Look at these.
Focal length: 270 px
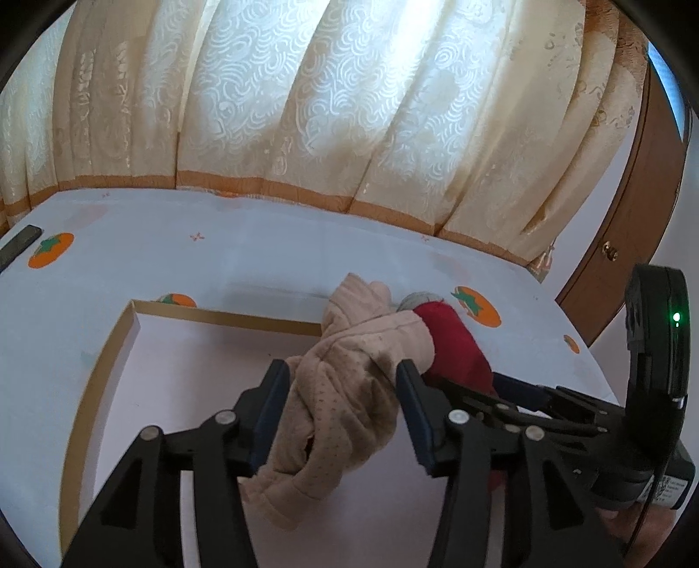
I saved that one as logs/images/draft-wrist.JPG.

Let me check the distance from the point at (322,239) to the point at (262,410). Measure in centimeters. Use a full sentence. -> As the crow flies, the point at (322,239) to the point at (262,410) is 30.7 cm.
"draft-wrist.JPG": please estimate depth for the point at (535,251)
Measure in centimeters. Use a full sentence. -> The point at (535,251) has a depth from the camera of 53.8 cm.
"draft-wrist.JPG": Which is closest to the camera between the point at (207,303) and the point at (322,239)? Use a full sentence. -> Between the point at (322,239) and the point at (207,303), the nearer to the camera turns out to be the point at (207,303).
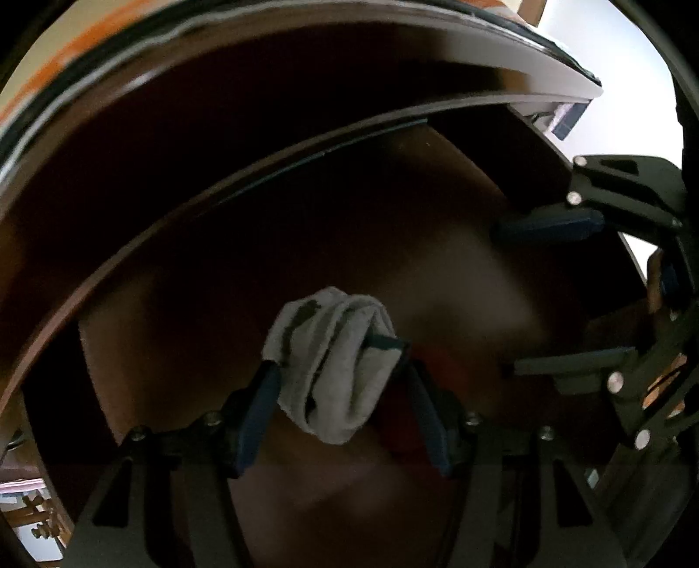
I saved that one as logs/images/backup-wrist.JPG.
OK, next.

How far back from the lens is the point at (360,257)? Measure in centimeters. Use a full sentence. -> The photo places the point at (360,257) at a depth of 18.0 cm.
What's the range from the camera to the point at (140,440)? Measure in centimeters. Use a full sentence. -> From the viewpoint of this photo, the point at (140,440) is 5.8 cm away.
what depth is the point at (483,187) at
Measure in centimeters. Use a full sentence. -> The range from the camera to the point at (483,187) is 21.3 cm.
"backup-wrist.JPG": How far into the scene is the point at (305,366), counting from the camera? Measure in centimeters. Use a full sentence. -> In camera coordinates, the point at (305,366) has a depth of 10.7 cm.
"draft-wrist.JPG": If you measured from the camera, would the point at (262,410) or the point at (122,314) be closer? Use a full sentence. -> In the depth comparison of the point at (262,410) and the point at (122,314), the closer one is the point at (262,410).
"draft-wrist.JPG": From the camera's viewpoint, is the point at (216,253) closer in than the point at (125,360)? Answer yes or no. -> No
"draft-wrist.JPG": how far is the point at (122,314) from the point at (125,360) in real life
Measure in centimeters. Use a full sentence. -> The distance separating the point at (125,360) and the point at (122,314) is roughly 3.4 cm.
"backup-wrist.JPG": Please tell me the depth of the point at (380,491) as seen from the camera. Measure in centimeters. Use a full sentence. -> Measured from the camera, the point at (380,491) is 13.1 cm away.
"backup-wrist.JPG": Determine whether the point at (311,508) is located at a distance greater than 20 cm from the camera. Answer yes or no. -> No
